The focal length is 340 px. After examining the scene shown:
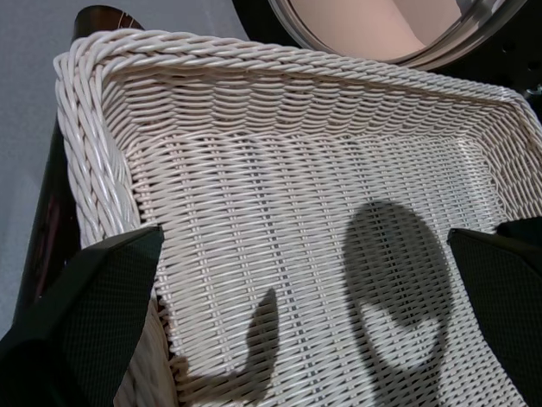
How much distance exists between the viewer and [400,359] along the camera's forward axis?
25.0 centimetres

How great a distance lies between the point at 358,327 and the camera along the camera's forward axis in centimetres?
24.6

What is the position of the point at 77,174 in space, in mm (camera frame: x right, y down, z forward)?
(-79, -12, 136)

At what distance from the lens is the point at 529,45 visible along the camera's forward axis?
1.093 ft

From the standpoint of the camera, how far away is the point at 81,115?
5.77 inches

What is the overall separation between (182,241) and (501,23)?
1.197 feet

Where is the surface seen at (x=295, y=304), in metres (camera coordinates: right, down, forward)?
(0.017, 0.069, 0.230)

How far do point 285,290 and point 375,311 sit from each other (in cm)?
8.1

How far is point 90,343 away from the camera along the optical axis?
0.234ft

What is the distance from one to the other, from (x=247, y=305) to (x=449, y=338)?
0.186 metres

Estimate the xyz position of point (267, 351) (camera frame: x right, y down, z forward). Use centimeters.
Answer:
(-0.2, 9.2, 20.8)

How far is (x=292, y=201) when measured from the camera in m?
0.265

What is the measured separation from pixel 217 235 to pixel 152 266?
0.406ft

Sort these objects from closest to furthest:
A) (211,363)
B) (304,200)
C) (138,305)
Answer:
1. (138,305)
2. (211,363)
3. (304,200)

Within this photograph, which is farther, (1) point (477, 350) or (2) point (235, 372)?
(1) point (477, 350)

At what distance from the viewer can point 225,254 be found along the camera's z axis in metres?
0.220

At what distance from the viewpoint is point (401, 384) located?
0.241m

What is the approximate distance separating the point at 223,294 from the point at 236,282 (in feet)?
0.038

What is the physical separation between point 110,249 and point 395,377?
0.236m

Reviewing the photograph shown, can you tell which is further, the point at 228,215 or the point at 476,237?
the point at 228,215

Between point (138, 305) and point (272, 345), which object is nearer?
point (138, 305)

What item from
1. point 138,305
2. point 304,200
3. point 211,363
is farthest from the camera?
point 304,200

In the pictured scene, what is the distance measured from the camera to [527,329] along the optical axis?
2.96 inches
